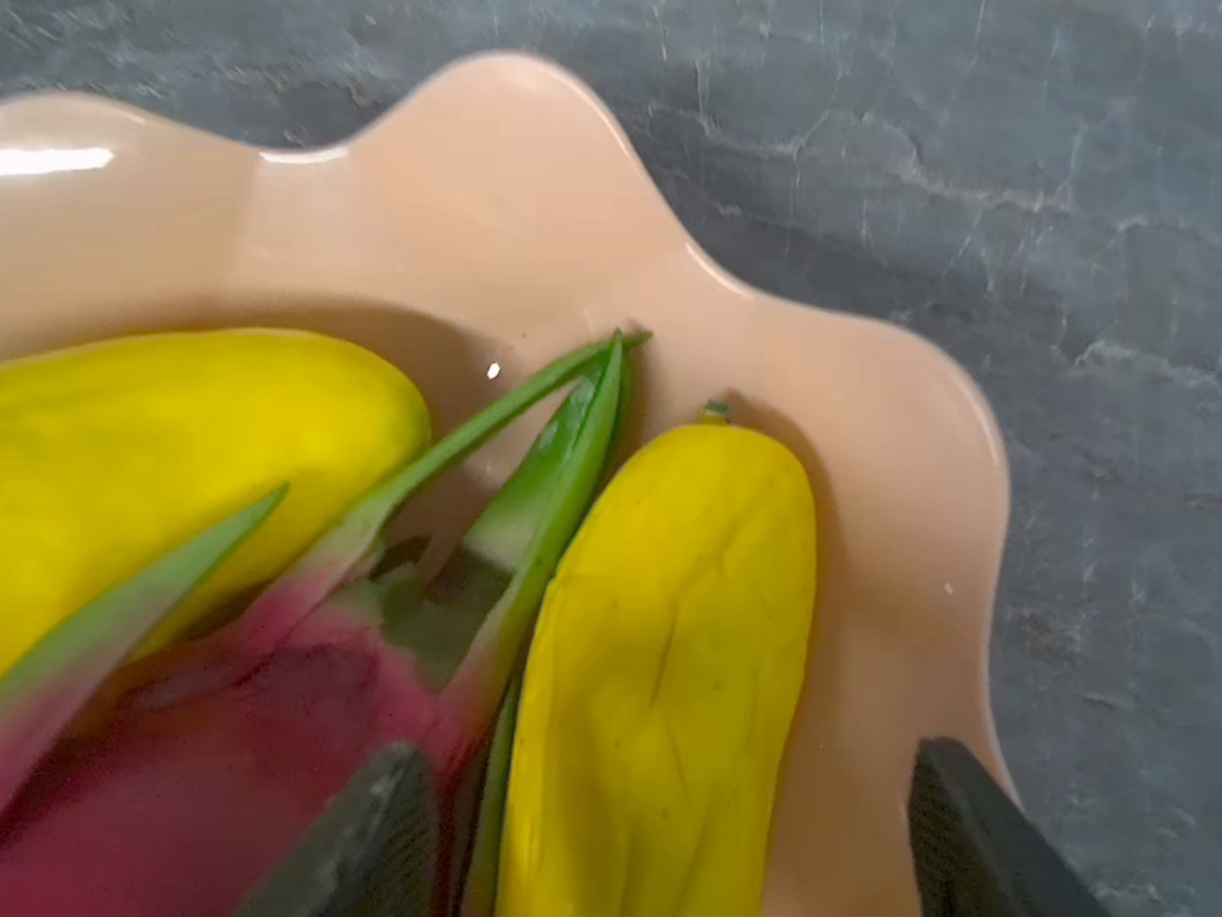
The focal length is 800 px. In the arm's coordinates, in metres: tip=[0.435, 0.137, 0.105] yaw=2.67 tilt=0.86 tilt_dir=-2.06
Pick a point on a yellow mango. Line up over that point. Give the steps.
Yellow mango: at (668, 651)
Spot straight below the gripper: (655, 778)
Error right in the picture ≈ 0.003 m
Error up in the picture ≈ 0.016 m
Picture right, in the arm's axes = (cos(yaw), sin(yaw)) = (cos(2.67), sin(2.67)) = (-0.891, 0.454)
Picture up, in the arm's axes = (-sin(yaw), cos(yaw)) = (-0.454, -0.891)
Move = error right × picture right + error up × picture up = 0.003 × (-0.891, 0.454) + 0.016 × (-0.454, -0.891) = (-0.010, -0.013) m
Target = tip + move = (0.435, 0.137) + (-0.010, -0.013) = (0.425, 0.124) m
Distance to move = √((-0.010)² + (-0.013)²) = 0.016 m
Lined up already (within 0.02 m)? 0.016 < 0.02, so yes
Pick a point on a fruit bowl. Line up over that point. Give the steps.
Fruit bowl: at (463, 239)
Spot straight below the gripper: (655, 778)
Error right in the picture ≈ -0.040 m
Error up in the picture ≈ 0.094 m
Picture right, in the arm's axes = (cos(yaw), sin(yaw)) = (cos(2.67), sin(2.67)) = (-0.891, 0.454)
Picture up, in the arm's axes = (-sin(yaw), cos(yaw)) = (-0.454, -0.891)
Move = error right × picture right + error up × picture up = -0.040 × (-0.891, 0.454) + 0.094 × (-0.454, -0.891) = (-0.007, -0.102) m
Target = tip + move = (0.435, 0.137) + (-0.007, -0.102) = (0.428, 0.035) m
Distance to move = √((-0.007)² + (-0.102)²) = 0.102 m
Lined up already (within 0.02 m)? 0.102 ≥ 0.02, so no
